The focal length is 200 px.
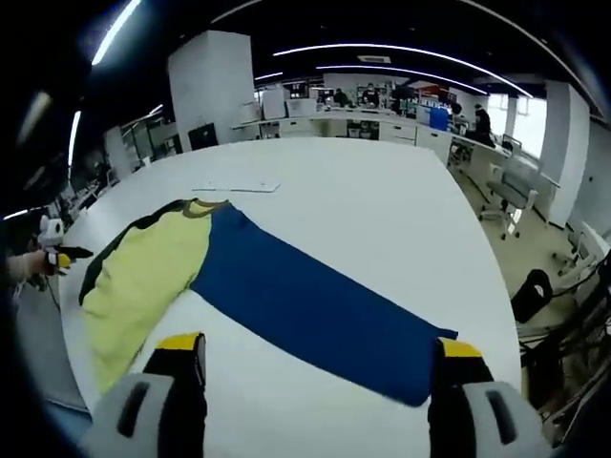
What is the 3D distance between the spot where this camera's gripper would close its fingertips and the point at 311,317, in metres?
0.073

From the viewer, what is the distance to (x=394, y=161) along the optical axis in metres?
0.568

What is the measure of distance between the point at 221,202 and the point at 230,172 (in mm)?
236

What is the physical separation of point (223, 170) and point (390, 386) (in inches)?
28.06

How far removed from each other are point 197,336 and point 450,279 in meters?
0.274

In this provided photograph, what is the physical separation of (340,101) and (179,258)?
5.663 m

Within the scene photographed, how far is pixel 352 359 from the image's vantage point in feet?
0.523

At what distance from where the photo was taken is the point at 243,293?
8.71 inches

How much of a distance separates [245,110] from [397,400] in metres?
2.797

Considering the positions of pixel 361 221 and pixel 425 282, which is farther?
pixel 361 221

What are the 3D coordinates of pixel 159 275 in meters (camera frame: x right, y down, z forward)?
(-0.239, 0.048, 0.239)

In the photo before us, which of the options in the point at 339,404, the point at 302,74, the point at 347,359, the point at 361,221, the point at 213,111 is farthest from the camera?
the point at 302,74

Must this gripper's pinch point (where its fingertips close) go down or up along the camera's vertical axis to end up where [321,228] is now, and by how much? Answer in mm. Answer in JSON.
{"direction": "up", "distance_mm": 80}

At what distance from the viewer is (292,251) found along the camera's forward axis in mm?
274

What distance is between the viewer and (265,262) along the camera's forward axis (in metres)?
0.258

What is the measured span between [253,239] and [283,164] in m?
0.365

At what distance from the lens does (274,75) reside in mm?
4336

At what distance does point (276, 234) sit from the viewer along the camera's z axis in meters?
0.309

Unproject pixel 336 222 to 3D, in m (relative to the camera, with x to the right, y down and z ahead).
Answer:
(0.034, -0.035, 0.324)

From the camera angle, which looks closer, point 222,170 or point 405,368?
point 405,368

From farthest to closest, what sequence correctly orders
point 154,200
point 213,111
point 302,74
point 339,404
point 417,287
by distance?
point 302,74 → point 213,111 → point 154,200 → point 417,287 → point 339,404

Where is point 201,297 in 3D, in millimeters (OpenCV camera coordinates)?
(-144, 67, 219)

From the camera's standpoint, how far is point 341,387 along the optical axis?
141 mm

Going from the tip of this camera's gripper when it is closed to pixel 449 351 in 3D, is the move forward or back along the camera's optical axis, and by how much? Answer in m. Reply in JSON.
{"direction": "back", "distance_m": 0.054}

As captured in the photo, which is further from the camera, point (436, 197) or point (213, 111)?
point (213, 111)

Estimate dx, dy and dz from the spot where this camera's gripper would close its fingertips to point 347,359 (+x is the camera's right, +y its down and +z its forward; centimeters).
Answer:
(1.8, 4.9, 3.2)

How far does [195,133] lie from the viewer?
6.758 feet
